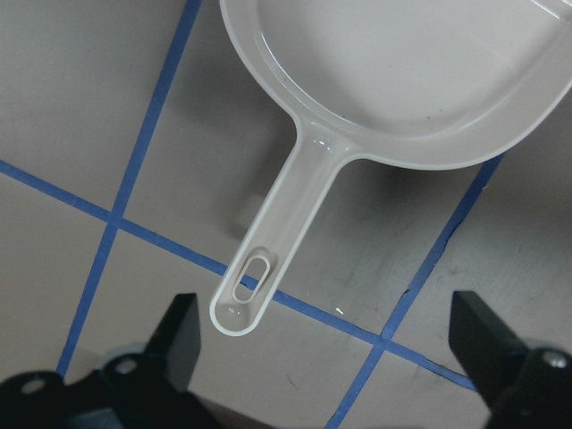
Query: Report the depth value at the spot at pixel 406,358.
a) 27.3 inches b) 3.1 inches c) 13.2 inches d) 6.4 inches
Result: c)
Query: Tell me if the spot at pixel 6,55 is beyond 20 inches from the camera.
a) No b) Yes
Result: a)
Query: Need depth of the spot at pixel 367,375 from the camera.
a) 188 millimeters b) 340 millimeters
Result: b)
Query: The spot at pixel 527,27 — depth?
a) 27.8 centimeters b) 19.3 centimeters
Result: a)
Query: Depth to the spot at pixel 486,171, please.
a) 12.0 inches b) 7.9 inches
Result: a)
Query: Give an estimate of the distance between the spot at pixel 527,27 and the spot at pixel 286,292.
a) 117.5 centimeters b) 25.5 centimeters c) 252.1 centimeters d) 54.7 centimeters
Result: b)
